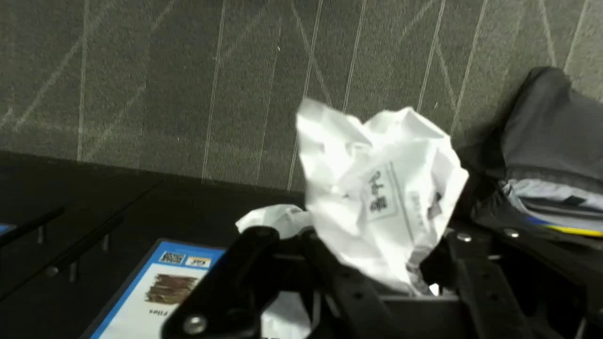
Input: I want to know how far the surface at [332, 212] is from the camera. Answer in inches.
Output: 4.8 in
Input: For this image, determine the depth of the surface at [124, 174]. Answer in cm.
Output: 80.7 cm
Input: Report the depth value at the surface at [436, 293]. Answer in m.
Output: 0.105 m
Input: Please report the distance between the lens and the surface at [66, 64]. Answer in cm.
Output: 83.1 cm
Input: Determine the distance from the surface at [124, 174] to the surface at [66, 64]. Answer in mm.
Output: 306 mm
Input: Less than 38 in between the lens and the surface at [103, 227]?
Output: Yes
